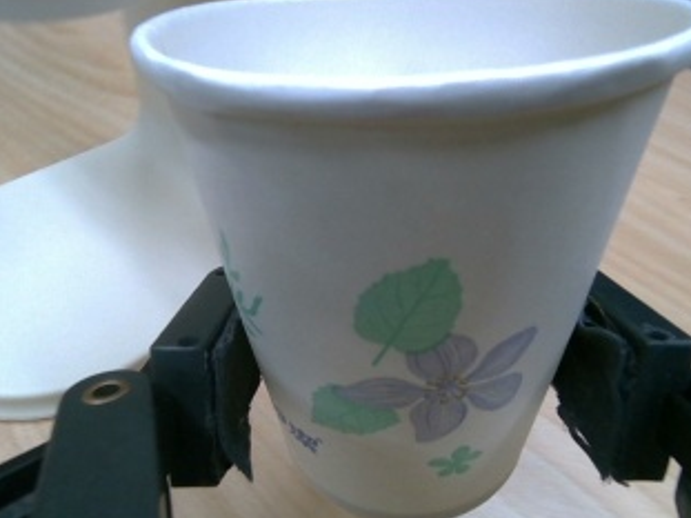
> Say the depth of point (x=5, y=52). I need it in centimeters. Reply in plain English.
The picture puts point (x=5, y=52) at a depth of 27.1 centimetres.
> Please compute the straight-line distance between point (x=43, y=185) and point (x=5, y=52). I need it in centimeters. Reply in plain English.
The Euclidean distance from point (x=43, y=185) to point (x=5, y=52) measures 13.9 centimetres.
> How far would I have to move to get from point (x=158, y=303) to point (x=63, y=216) in a straight line? I need it in centimeters. Reply in plain English.
The segment joining point (x=158, y=303) and point (x=63, y=216) has a length of 5.6 centimetres.
> Which is the far one, point (x=41, y=54) or point (x=683, y=236)? Reply in plain English.
Comparing point (x=41, y=54) with point (x=683, y=236), the object at greater depth is point (x=41, y=54).
> Tell me if point (x=158, y=303) is nearer to the camera than 40 centimetres.
Yes.
